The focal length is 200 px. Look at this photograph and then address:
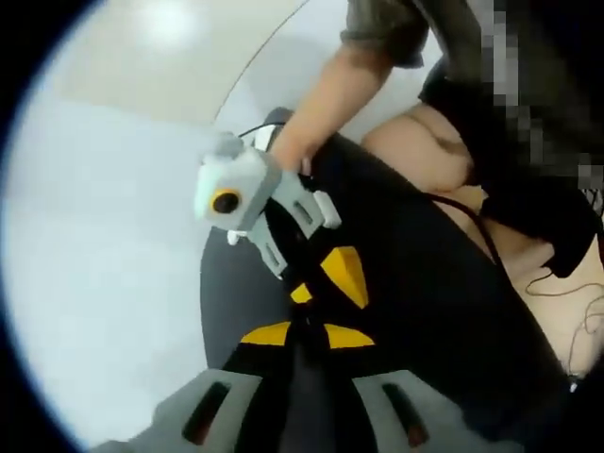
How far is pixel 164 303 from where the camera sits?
1.759 ft

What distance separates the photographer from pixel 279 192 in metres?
0.18

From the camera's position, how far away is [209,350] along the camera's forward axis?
1.491ft

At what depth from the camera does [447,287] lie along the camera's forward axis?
100mm

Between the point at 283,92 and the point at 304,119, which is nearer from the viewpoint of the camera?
the point at 304,119

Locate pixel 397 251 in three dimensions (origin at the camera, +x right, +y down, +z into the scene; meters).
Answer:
(0.066, 0.014, 0.137)

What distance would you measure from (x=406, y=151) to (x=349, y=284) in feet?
0.61

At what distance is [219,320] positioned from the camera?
41.6 cm

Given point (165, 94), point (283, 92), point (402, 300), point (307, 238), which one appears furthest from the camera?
point (283, 92)

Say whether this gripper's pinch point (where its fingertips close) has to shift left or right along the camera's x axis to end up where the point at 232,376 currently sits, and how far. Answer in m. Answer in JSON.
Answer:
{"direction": "left", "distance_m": 0.025}

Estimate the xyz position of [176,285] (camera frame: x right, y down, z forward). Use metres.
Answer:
(-0.502, 0.202, 0.621)

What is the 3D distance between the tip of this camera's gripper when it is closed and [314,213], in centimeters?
7.3

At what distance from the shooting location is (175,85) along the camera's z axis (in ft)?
1.19

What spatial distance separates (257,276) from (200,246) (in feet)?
2.00

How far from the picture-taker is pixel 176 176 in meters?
0.55

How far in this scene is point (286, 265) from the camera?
0.17m

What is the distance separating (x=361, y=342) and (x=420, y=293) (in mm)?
60

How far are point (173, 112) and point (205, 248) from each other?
0.54 m

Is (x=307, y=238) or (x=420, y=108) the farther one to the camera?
(x=420, y=108)

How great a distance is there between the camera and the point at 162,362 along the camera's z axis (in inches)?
15.08

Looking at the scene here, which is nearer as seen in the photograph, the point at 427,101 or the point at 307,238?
the point at 307,238

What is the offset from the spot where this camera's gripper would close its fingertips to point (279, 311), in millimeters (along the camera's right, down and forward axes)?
(-32, 48, 108)

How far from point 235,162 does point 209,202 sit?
39mm

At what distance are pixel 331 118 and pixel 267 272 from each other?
22.4 cm

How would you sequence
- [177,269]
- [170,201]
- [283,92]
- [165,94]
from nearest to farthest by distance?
[165,94]
[283,92]
[170,201]
[177,269]

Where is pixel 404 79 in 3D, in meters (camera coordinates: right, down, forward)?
(0.389, -0.616, 0.559)

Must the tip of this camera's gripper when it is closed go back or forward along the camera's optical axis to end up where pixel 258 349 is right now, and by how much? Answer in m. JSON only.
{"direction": "back", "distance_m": 0.048}
